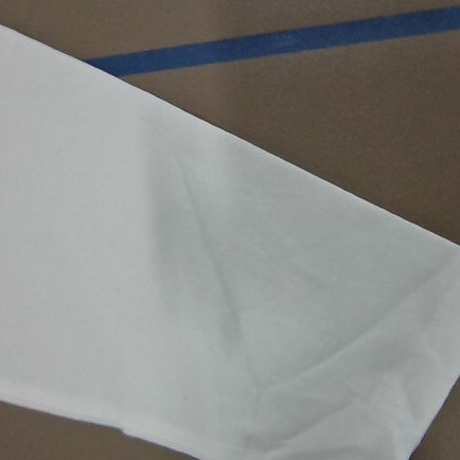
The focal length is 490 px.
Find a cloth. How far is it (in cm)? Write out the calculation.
Position in the image: (169, 286)
Endpoints: (105, 424), (240, 139)
Apparent size = sqrt((240 - 105)^2 + (424 - 139)^2) = 315 px
True size ≈ 14.7 cm
Distance = focal length * true size / apparent size = 490 * 14.7 / 315 = 22.9 cm
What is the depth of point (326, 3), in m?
0.216
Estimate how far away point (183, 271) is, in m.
0.223
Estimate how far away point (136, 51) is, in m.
0.224
